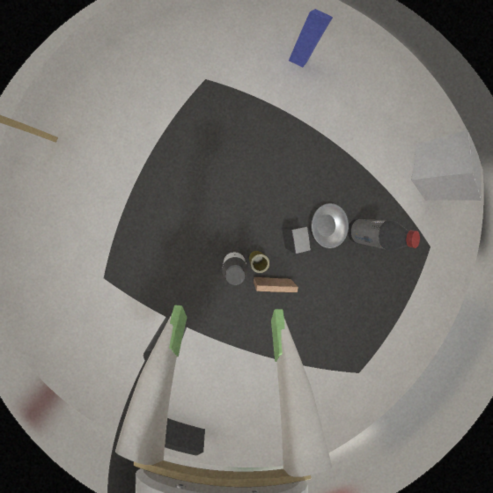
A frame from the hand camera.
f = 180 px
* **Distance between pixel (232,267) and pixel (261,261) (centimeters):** 11.0
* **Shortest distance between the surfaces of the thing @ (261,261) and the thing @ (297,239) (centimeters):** 4.9
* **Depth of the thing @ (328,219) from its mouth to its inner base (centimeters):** 2.2
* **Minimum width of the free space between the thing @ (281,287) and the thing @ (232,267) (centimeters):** 3.3
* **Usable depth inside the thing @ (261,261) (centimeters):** 4.7
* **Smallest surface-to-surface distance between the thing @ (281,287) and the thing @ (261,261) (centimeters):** 2.6
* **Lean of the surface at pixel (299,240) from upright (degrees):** 90
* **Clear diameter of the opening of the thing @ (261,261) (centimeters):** 2.8
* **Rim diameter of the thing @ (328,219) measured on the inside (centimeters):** 9.5
